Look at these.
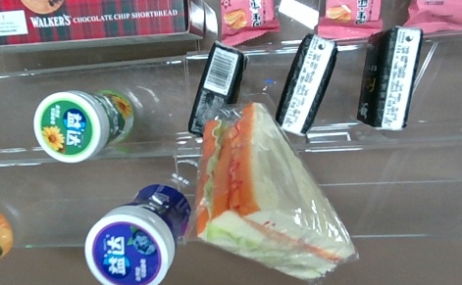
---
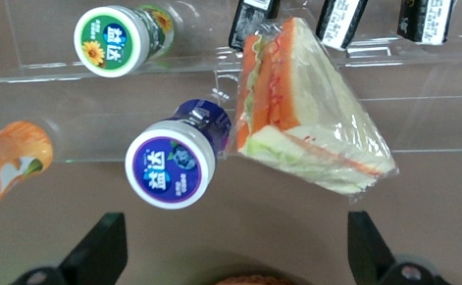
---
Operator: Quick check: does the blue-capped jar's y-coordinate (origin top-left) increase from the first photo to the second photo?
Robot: No
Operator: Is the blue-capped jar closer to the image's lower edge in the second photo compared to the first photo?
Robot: No
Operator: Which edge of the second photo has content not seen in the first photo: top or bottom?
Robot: Bottom
